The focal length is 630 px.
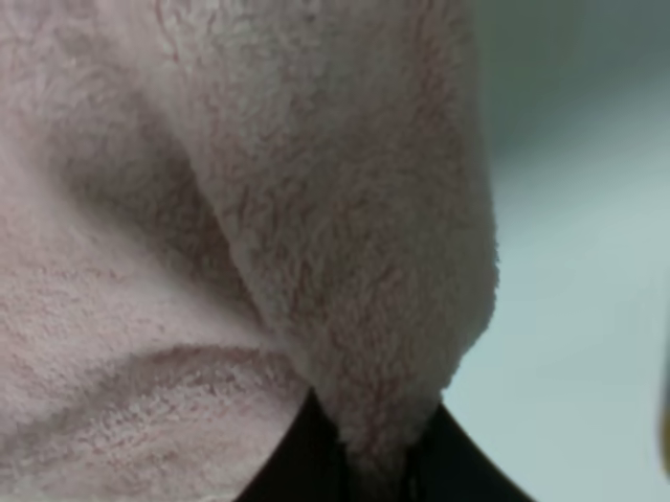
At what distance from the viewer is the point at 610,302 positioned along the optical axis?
0.178 m

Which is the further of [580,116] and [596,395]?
[596,395]

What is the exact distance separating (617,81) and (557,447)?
0.346 ft

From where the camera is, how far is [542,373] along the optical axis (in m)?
0.184

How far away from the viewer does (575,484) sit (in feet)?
0.640

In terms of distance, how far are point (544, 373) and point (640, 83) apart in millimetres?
82

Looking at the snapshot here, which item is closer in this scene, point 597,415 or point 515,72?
point 515,72

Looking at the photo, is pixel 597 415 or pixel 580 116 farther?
pixel 597 415

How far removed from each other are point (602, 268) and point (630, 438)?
56 mm

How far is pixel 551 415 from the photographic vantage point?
0.188 metres

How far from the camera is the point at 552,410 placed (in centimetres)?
18.7

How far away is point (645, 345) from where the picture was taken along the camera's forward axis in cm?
18.3

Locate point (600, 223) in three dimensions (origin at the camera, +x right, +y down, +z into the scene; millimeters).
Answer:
(70, -9, 171)

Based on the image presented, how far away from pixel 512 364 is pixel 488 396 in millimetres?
12

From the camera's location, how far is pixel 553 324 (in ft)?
0.589

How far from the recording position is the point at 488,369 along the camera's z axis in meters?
0.183

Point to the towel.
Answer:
[314, 242]

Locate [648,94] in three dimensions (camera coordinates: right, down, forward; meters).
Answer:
(0.077, -0.040, 0.161)
